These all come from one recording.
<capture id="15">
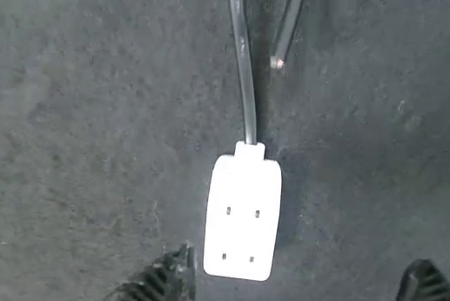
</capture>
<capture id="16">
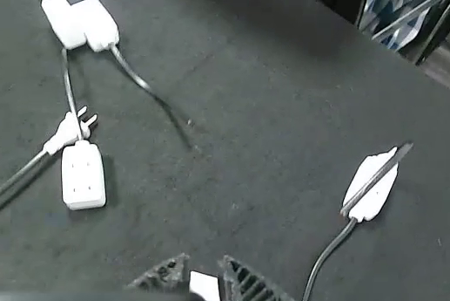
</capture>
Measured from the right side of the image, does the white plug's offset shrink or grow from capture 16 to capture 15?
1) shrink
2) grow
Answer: 1)
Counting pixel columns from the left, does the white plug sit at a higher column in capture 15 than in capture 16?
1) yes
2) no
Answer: 1)
